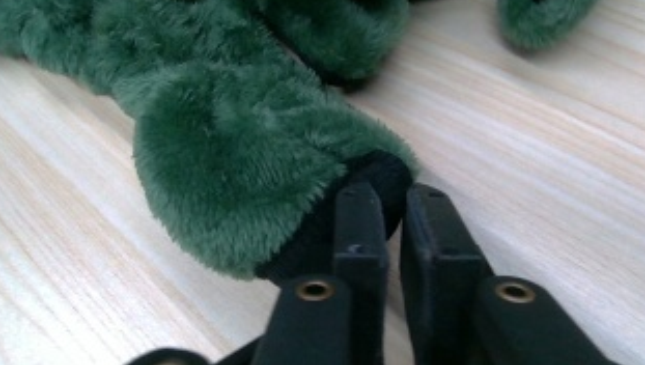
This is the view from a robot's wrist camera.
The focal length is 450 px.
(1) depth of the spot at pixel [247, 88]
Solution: approximately 10.6 cm
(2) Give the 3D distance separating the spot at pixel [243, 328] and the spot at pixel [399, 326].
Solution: approximately 4.7 cm
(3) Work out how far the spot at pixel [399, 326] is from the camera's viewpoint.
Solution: approximately 9.7 cm
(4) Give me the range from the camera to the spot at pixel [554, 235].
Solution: approximately 12.1 cm
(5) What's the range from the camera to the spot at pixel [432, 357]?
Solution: approximately 7.3 cm
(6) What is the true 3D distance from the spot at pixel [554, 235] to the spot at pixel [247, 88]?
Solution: approximately 9.0 cm
